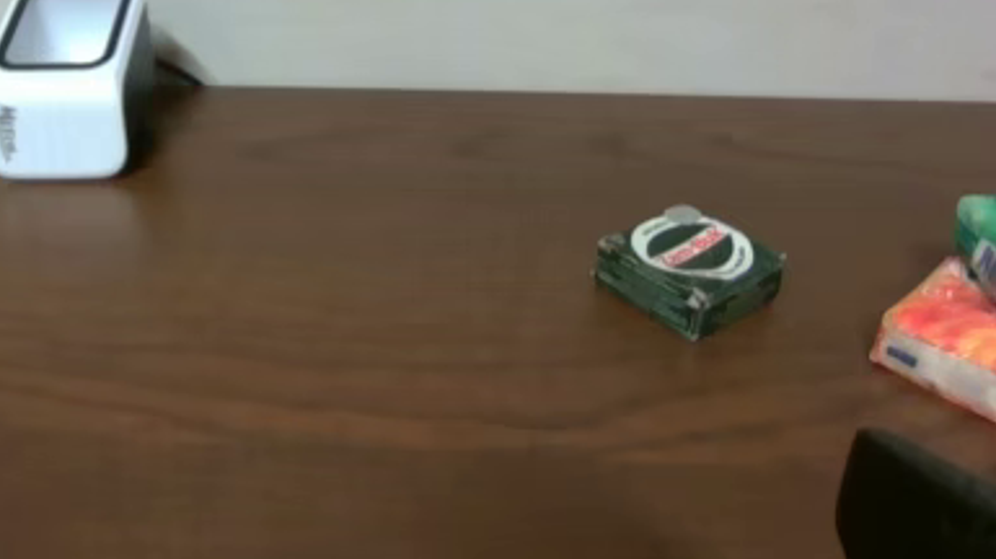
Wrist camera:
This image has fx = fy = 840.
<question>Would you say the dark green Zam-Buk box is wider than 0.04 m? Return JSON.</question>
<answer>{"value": true}</answer>
